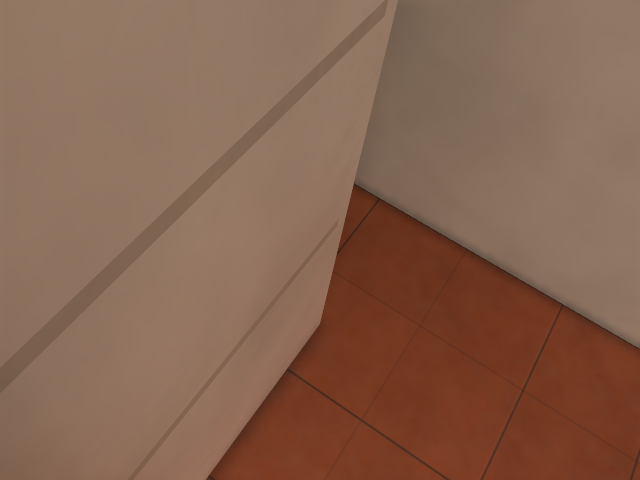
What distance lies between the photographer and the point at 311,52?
55.2 cm

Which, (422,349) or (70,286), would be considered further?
(422,349)

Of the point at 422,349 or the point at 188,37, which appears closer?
the point at 188,37

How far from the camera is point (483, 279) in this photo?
5.294ft

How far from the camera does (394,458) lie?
4.363 feet

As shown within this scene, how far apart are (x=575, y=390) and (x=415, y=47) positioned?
0.945 metres

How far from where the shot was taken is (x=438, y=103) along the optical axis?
1.350m

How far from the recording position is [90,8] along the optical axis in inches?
11.50

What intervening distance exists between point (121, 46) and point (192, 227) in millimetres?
227

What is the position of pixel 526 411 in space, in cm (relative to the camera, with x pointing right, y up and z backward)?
(51.3, -42.6, -142.1)

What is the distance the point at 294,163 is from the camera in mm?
677

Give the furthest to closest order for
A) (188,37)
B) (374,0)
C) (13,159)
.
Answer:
(374,0), (188,37), (13,159)

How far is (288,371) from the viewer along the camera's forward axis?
1.416m

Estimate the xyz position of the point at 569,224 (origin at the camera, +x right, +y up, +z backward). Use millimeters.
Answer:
(603, 37, -1382)

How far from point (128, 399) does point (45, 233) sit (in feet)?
1.052

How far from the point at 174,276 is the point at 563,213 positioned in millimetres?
1094

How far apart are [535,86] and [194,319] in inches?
34.67

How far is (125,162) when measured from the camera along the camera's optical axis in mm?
387

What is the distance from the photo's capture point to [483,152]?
1377 mm

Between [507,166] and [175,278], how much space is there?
102.1 centimetres

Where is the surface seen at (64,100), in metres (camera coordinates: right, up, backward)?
(-0.139, 0.076, -0.310)

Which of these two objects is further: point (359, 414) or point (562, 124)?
point (359, 414)

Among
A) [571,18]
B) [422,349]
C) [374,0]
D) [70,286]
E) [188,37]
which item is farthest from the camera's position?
[422,349]
